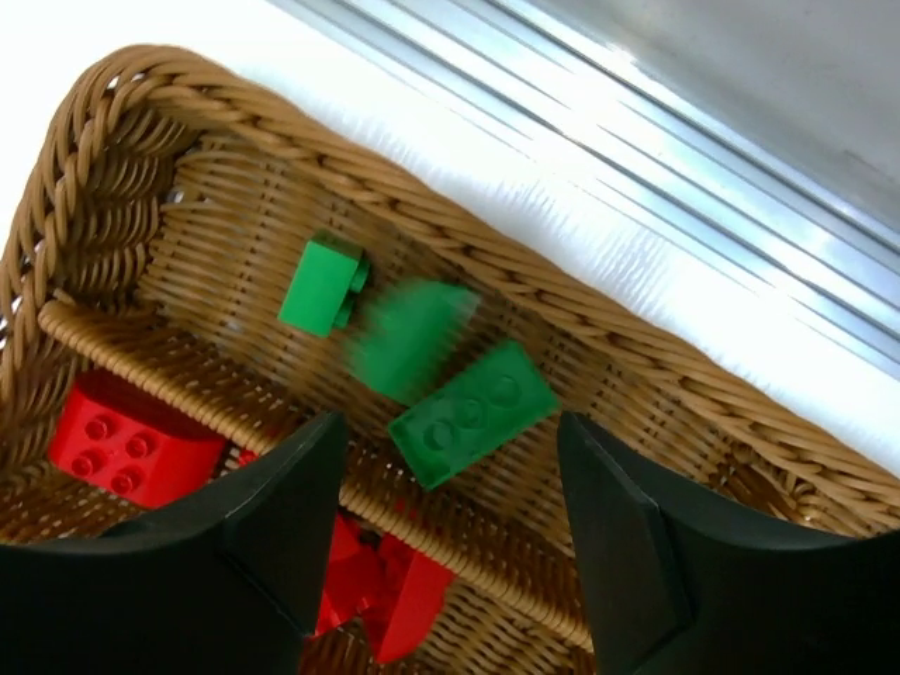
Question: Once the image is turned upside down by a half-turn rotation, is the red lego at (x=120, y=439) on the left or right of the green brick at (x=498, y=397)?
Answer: right

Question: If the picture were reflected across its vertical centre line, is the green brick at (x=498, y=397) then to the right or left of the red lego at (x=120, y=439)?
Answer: left

